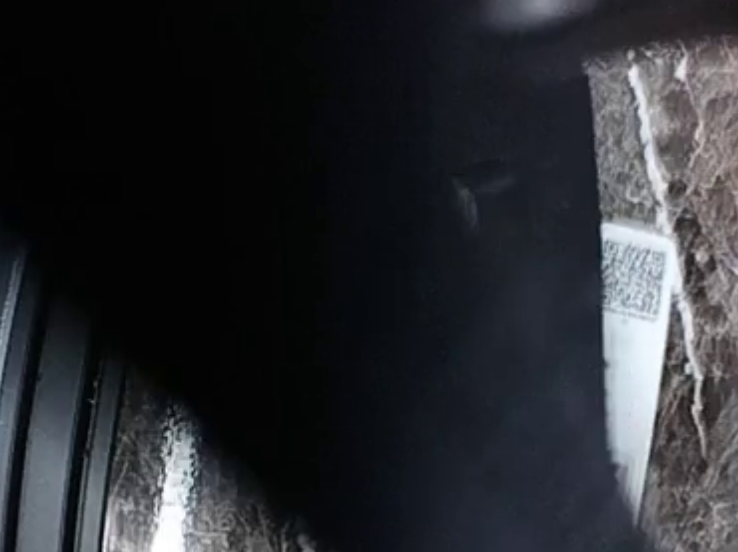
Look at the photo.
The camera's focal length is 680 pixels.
Operator: what is distance of the surface at x=86, y=493 to the camera
(in inches) A rough figure will do.
Robot: 10
Operator: what is distance of the surface at x=98, y=521 to the camera
(in inches) A rough figure will do.
Robot: 10
Operator: what is distance of the surface at x=665, y=479 to the camera
(in inches) A rough figure will do.
Robot: 10
